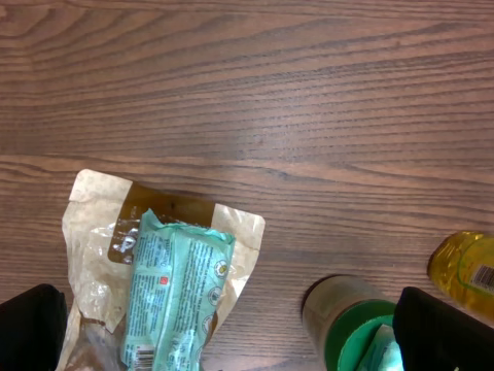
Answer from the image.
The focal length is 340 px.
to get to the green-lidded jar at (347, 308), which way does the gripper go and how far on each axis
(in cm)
8.3 centimetres to the right; 9.4 centimetres down; 8.9 centimetres forward
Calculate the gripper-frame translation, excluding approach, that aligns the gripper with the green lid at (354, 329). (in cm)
7.9 centimetres to the right; 8.9 centimetres down
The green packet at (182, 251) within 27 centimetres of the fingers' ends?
yes
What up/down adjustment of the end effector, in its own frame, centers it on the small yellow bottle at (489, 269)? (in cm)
7.5 centimetres down
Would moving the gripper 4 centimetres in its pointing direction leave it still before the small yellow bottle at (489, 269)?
yes
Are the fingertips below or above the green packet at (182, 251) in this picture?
below
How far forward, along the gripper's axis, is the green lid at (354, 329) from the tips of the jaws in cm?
6.7 centimetres
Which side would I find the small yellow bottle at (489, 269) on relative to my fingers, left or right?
right
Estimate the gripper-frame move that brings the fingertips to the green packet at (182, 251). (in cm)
2.7 centimetres to the left; 7.6 centimetres down; 12.4 centimetres forward
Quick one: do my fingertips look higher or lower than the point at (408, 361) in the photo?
higher
